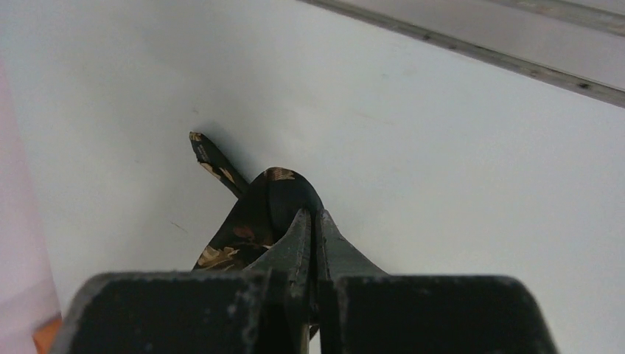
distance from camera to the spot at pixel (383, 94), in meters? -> Approximately 0.191 m
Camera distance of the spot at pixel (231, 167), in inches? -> Approximately 10.7 in
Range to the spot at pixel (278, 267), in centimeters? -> Approximately 8.1 cm
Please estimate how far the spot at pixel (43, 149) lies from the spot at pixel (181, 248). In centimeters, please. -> Approximately 26.4 cm
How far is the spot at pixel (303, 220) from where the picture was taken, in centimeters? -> Approximately 12.3 cm
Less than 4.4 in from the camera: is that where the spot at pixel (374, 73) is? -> No
